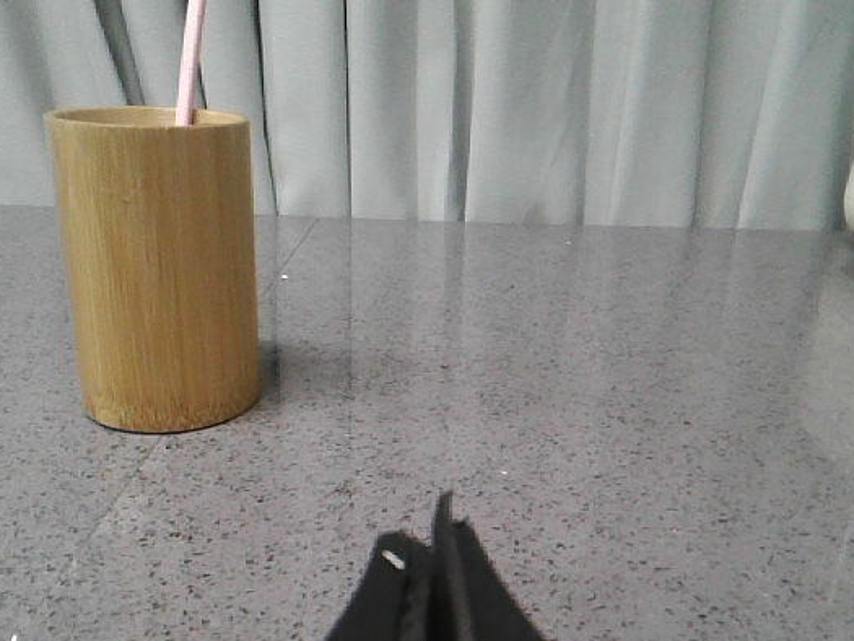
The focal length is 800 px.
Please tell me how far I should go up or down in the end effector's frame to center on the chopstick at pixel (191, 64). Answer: 2.9 in up
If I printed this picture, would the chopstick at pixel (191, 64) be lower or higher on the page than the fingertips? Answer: Higher
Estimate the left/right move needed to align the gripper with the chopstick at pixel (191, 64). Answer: 4.1 in left
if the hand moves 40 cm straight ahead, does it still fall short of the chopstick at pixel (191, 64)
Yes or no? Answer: No
